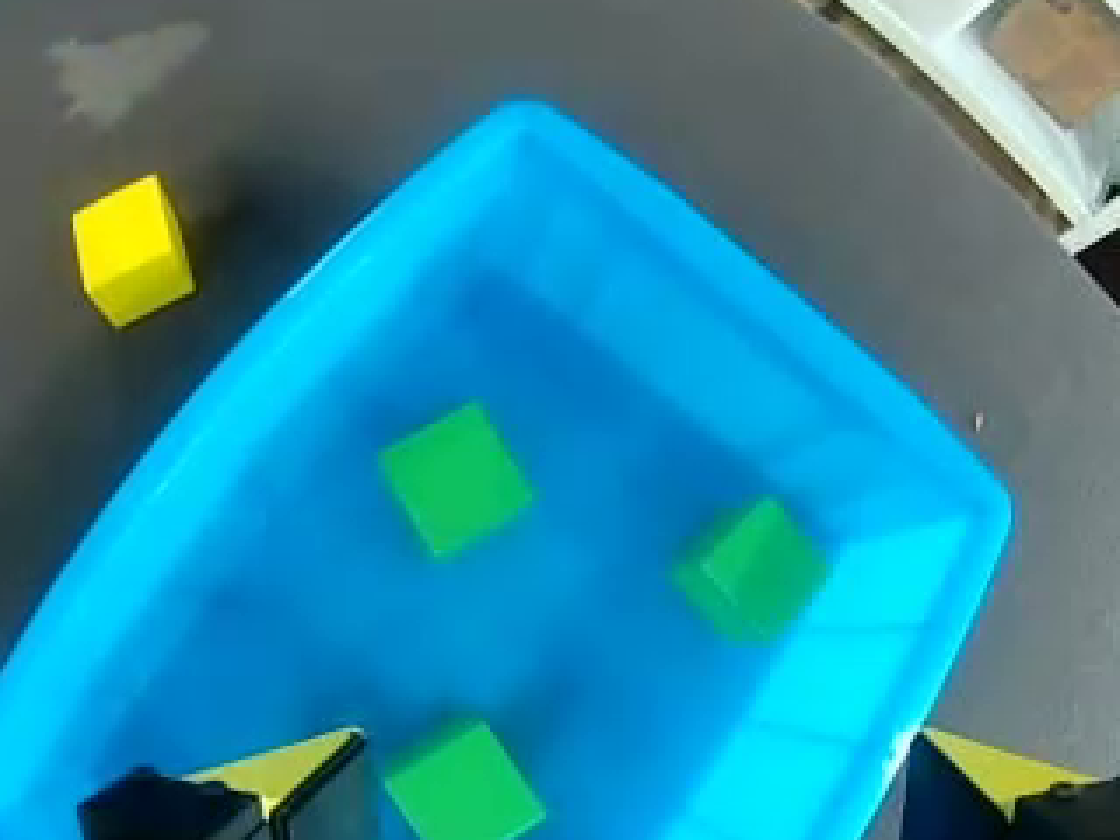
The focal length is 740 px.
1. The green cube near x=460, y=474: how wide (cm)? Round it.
3 centimetres
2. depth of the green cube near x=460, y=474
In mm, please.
174 millimetres
